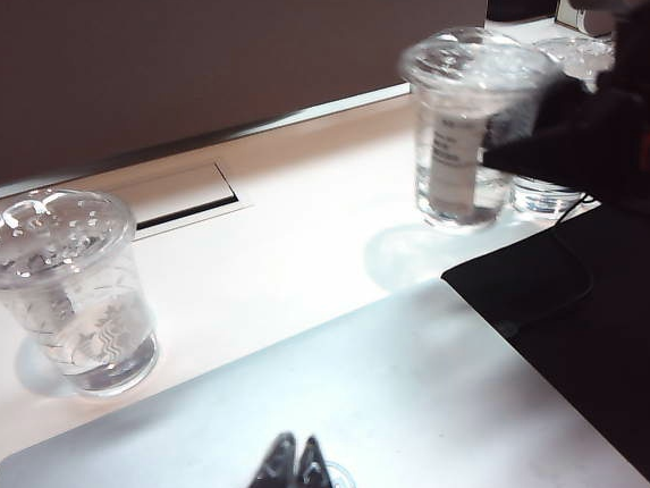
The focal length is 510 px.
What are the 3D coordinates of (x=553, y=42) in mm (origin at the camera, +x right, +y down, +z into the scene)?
(200, -177, 447)

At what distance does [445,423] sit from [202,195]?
0.369 meters

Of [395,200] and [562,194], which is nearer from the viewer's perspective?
[562,194]

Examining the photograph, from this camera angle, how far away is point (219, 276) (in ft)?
1.524

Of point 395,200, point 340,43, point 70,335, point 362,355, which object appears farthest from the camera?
point 340,43

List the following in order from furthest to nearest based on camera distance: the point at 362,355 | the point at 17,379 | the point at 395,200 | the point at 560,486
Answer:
1. the point at 395,200
2. the point at 17,379
3. the point at 362,355
4. the point at 560,486

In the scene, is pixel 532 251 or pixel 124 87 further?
pixel 124 87

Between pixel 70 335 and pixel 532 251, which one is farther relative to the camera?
pixel 532 251

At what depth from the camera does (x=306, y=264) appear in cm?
46.7

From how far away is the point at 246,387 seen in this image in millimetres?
344

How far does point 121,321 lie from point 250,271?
0.141 m

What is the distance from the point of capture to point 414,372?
1.128 ft

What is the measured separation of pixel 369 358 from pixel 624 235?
0.909ft

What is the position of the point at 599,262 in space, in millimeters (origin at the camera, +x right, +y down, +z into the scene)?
(235, 16, 433)

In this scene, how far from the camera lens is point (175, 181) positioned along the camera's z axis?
59.9cm

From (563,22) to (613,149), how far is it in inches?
30.41

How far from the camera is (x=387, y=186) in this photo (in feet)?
1.840

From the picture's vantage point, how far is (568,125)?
0.962 feet

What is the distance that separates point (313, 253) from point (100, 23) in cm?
31.2

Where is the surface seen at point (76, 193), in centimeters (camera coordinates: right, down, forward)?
(-16.2, -3.3, 34.6)

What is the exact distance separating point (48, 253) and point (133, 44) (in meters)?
0.322

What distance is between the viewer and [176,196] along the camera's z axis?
0.573 m

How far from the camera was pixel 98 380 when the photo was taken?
361 millimetres
